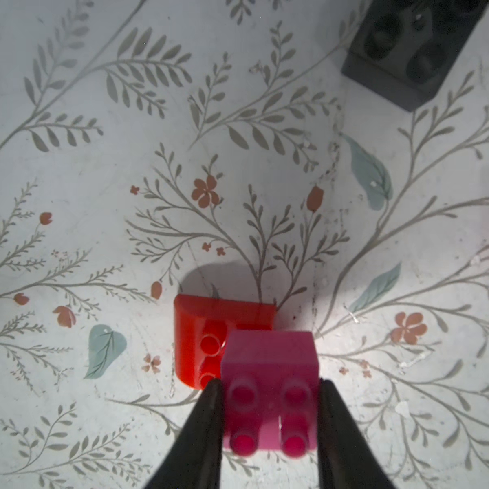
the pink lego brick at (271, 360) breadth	3 centimeters.
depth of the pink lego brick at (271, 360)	9 centimeters.
